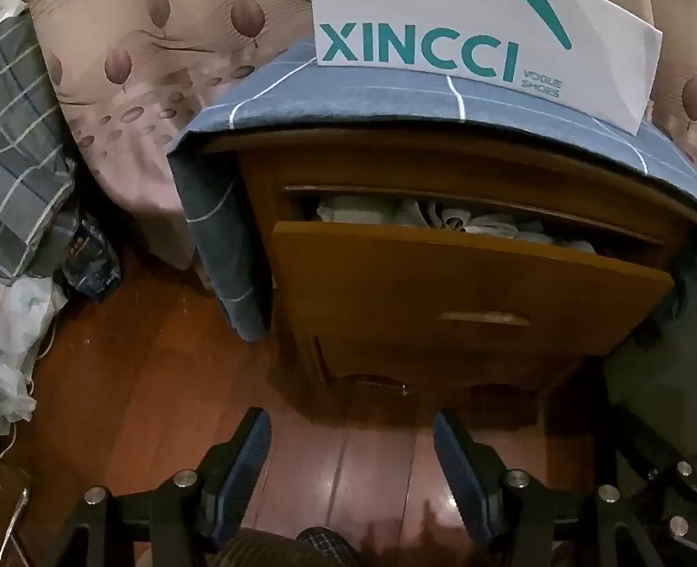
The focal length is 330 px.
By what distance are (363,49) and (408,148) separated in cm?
11.0

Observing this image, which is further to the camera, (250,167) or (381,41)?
(250,167)

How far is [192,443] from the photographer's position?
0.511m

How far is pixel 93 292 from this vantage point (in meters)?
0.745

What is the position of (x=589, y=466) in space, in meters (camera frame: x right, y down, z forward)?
(0.471, 0.335, 0.436)

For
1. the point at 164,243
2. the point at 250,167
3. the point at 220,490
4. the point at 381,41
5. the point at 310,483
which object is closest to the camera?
the point at 220,490

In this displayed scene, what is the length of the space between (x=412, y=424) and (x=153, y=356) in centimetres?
56.6

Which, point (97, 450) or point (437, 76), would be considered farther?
point (97, 450)

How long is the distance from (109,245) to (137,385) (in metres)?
0.430

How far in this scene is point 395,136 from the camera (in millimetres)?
283

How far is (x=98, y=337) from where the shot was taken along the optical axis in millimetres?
673

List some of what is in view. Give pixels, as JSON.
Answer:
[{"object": "blue checked cloth", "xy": [410, 98]}, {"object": "white shoe box", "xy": [464, 28]}]

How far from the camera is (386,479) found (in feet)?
1.534

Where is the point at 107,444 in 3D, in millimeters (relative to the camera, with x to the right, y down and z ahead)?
(-515, 319, 496)

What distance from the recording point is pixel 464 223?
368 millimetres

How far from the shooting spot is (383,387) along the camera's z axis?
0.580 metres

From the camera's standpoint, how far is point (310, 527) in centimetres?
41.0

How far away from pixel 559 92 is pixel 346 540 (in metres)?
0.665
